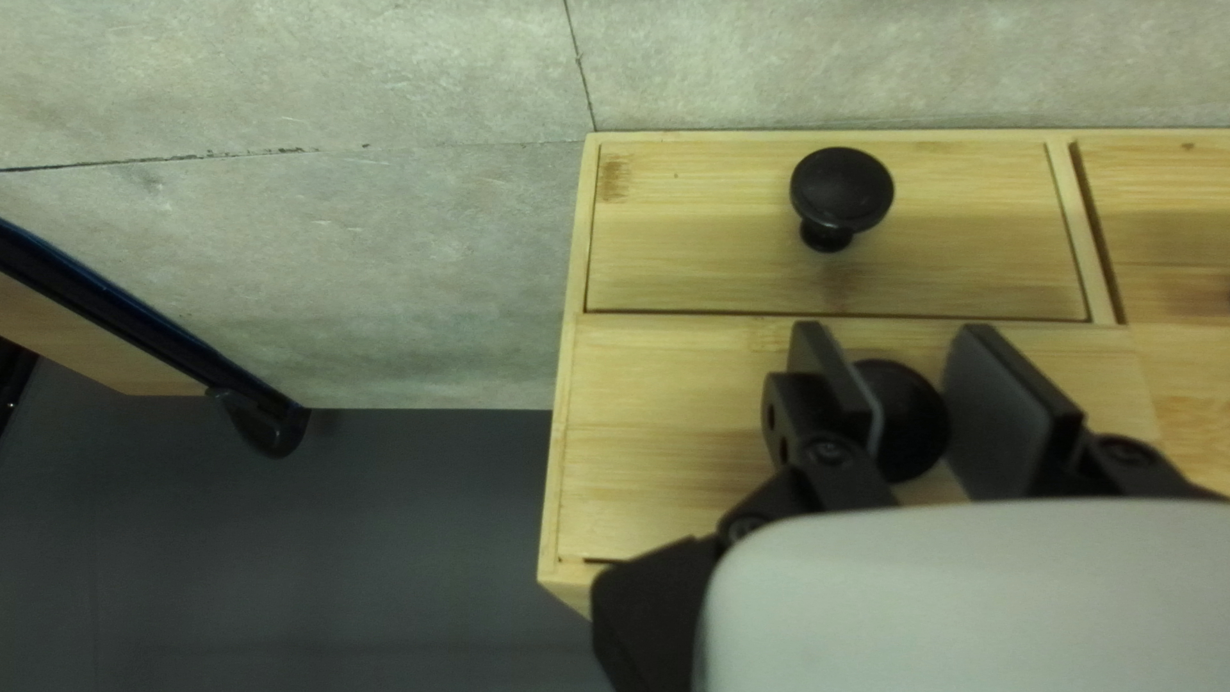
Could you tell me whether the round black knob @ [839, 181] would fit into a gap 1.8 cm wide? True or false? false
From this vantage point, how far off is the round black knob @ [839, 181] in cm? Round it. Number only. 21
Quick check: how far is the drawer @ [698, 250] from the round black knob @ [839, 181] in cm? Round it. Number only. 5
